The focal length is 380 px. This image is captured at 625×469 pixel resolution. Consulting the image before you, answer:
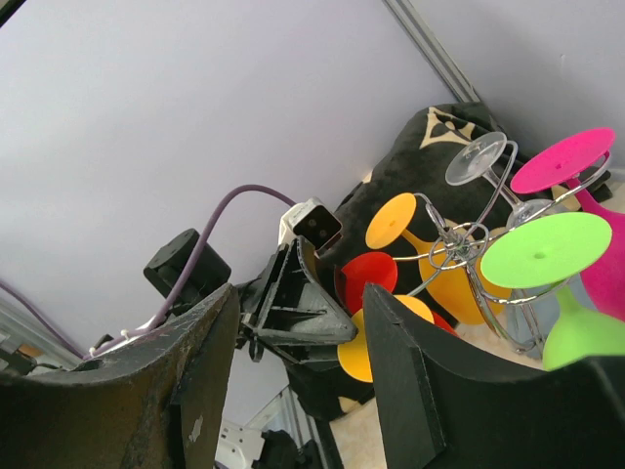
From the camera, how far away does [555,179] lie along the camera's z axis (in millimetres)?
275

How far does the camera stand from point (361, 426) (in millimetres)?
709

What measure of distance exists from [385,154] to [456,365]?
825 mm

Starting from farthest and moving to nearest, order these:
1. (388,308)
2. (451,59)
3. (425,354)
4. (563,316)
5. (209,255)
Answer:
(451,59) > (209,255) > (563,316) > (388,308) > (425,354)

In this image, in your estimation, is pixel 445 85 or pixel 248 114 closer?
pixel 248 114

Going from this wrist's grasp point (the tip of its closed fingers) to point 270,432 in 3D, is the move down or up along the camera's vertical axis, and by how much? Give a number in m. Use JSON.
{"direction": "down", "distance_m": 0.315}

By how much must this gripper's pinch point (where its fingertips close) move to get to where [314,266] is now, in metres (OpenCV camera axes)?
(0.006, 0.006, 0.196)

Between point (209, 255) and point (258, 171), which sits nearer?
point (209, 255)

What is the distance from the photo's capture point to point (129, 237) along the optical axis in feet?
2.632

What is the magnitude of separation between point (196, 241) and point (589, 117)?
0.669 m

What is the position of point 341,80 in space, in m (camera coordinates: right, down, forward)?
(0.061, -0.328, 0.798)

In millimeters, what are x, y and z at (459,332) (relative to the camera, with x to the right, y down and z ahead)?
(269, 174, 698)

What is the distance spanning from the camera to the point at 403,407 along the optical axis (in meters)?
0.091

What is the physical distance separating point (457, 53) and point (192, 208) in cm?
63.4

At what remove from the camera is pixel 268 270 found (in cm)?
36.0

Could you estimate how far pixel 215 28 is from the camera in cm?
72.9

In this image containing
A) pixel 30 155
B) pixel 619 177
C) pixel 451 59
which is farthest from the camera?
pixel 451 59

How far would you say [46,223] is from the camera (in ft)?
2.506

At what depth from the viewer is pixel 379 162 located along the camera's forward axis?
801 mm

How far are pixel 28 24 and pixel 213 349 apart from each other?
84.6cm

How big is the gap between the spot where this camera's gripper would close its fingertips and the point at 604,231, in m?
0.184

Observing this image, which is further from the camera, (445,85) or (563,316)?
(445,85)

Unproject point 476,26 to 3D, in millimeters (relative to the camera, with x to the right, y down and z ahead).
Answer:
(293, -377, 677)

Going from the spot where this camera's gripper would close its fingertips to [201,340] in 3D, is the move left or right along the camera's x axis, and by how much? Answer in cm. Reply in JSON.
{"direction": "left", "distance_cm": 2.4}

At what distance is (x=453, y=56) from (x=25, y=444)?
90.6 centimetres

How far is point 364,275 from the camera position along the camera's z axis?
1.251ft

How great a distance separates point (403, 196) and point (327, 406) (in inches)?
19.44
